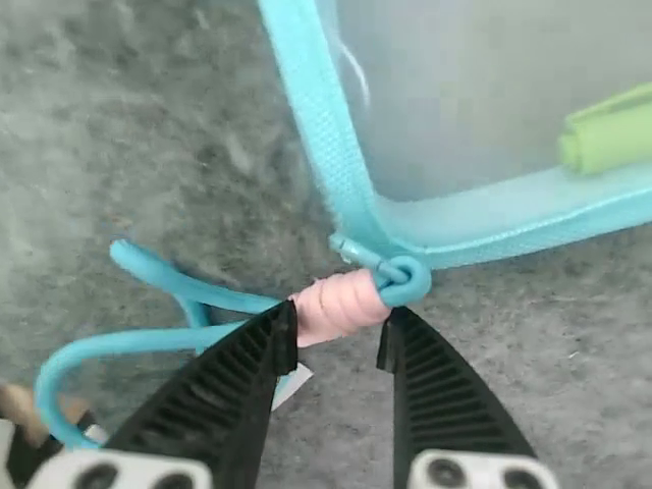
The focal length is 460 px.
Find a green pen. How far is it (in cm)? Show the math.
Location: (610, 128)
Opposite edges: (601, 102), (617, 167)
Apparent span = sqrt((617 - 601)^2 + (167 - 102)^2) = 67 px
Physical span ≈ 1.7 cm
Distance = focal length * physical span / apparent span = 460 * 1.7 / 67 = 11.7 cm
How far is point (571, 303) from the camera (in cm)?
13.7
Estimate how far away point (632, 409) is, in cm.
15.0
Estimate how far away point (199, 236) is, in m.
0.14
